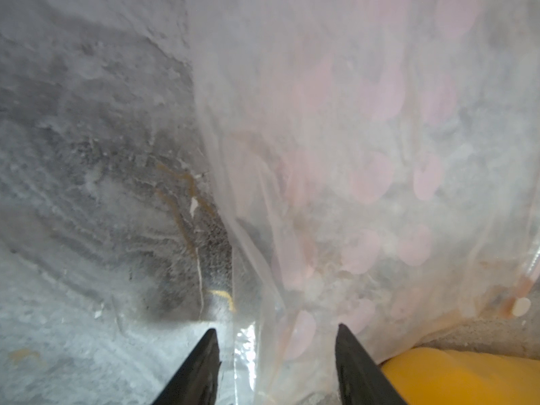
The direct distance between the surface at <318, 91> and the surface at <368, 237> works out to 0.07 metres.
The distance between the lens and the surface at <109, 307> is 0.09 metres.
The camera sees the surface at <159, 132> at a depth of 0.08 metres.
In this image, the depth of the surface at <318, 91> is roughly 0.10 metres.
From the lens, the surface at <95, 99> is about 0.08 metres away.
